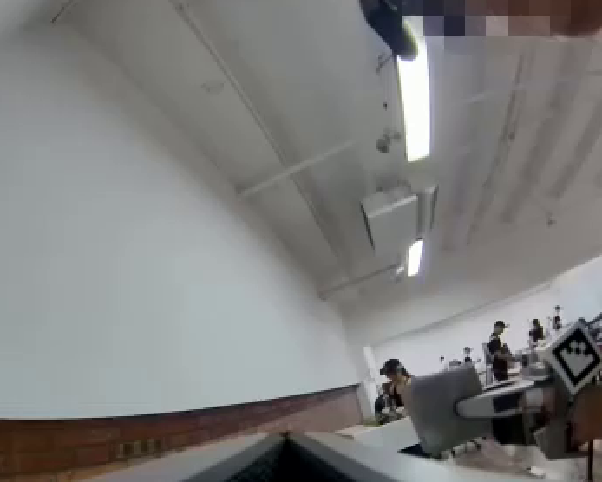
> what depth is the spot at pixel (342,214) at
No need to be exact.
3.1 m.
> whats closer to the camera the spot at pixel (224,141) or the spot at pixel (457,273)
The spot at pixel (224,141).
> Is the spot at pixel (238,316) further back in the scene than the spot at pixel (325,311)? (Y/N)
N.
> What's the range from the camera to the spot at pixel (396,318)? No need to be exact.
4.7 m.
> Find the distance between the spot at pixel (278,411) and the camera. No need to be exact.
1.5 m.
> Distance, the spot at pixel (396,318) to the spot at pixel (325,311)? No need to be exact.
1.9 m.
